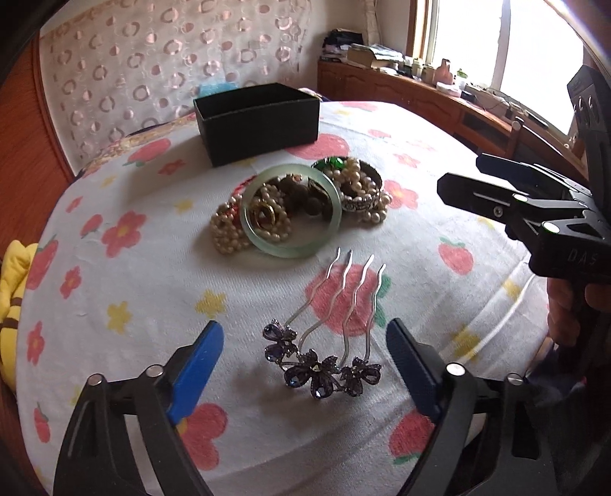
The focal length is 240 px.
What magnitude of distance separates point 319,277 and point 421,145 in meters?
0.27

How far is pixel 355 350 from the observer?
0.12 meters

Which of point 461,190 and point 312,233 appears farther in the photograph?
point 312,233

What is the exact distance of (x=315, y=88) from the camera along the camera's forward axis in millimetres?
1868

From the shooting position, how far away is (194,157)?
242 mm

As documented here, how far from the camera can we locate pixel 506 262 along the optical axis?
0.16 m

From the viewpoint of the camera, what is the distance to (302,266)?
15.1 cm

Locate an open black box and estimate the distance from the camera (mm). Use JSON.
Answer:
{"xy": [256, 121], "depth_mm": 203}

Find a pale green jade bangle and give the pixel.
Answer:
[291,210]

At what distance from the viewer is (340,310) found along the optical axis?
0.438 feet

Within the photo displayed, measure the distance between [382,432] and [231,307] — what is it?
4.31 inches

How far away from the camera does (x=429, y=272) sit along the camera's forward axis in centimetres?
15.0

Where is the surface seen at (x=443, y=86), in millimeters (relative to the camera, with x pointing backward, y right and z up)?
(-898, 803, 1000)

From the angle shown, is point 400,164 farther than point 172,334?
Yes

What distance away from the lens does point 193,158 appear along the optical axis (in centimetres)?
24.0

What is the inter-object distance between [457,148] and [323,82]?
2092 millimetres

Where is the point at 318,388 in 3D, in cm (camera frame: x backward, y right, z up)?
(-10.0, 0.7, -6.1)

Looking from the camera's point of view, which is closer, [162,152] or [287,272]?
[287,272]

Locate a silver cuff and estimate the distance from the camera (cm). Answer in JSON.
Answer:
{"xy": [362, 190], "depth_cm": 17.2}

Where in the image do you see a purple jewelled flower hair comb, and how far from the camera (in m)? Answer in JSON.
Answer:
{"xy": [317, 369], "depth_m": 0.101}

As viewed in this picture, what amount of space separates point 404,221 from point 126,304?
0.729 feet
